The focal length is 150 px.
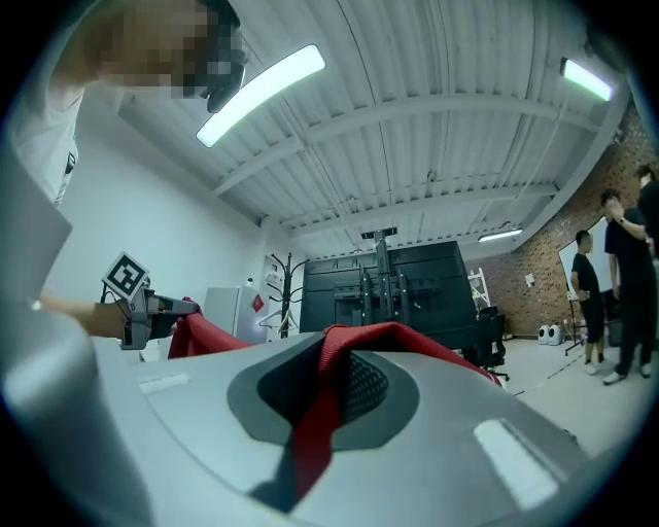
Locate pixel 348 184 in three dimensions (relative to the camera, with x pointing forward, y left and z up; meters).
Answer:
(1.937, -0.200, 0.955)

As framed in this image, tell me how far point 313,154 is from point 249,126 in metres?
0.732

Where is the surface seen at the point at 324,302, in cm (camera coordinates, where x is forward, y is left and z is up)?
(106.7, 6.0, -32.0)

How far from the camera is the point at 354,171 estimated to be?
68.61 inches

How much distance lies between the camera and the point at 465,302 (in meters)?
0.732

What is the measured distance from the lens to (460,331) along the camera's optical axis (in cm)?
67.8

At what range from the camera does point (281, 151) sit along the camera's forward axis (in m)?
1.299

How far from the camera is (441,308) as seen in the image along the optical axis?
77.6cm

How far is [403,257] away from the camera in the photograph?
991mm

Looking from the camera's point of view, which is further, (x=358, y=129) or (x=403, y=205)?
(x=403, y=205)

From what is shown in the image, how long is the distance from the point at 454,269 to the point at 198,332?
118.2 cm

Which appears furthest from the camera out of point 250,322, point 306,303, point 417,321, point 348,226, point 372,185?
point 348,226

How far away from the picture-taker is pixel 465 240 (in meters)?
2.790

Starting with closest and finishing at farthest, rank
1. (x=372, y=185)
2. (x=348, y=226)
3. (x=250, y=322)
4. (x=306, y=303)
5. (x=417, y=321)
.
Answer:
1. (x=417, y=321)
2. (x=306, y=303)
3. (x=250, y=322)
4. (x=372, y=185)
5. (x=348, y=226)

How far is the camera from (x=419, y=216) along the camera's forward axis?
2.440m

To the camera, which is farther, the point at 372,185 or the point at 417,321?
the point at 372,185

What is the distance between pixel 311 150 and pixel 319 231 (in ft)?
4.386

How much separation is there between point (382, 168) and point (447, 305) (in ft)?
5.362

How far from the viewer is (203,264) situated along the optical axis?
1.459 m

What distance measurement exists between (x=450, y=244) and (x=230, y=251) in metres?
2.349

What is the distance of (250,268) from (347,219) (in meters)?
1.599

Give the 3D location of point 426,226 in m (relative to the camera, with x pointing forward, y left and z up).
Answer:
(2.689, -1.791, 0.574)
